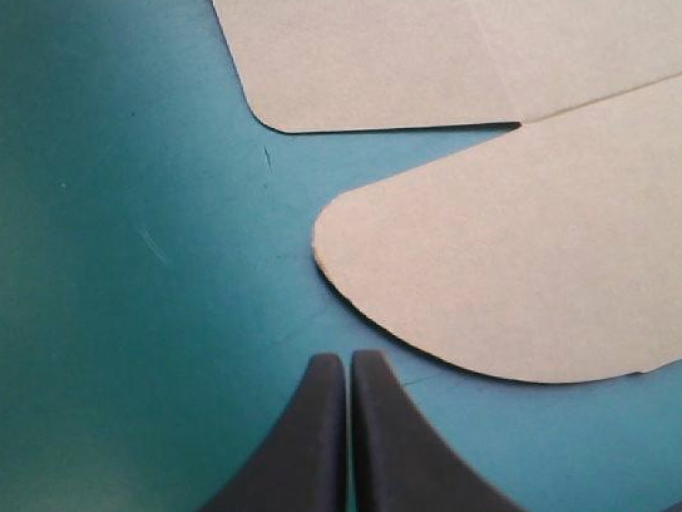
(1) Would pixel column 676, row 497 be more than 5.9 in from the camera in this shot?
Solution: Yes
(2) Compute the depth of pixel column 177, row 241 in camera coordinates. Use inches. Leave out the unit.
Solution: 9.2
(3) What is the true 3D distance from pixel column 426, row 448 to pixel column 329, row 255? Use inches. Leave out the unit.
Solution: 5.9
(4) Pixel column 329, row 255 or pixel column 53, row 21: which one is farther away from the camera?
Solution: pixel column 53, row 21
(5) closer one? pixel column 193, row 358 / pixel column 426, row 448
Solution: pixel column 426, row 448
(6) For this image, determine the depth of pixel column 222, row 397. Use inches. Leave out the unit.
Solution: 8.5
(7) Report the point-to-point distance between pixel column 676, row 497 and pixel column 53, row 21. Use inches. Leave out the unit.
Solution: 11.7
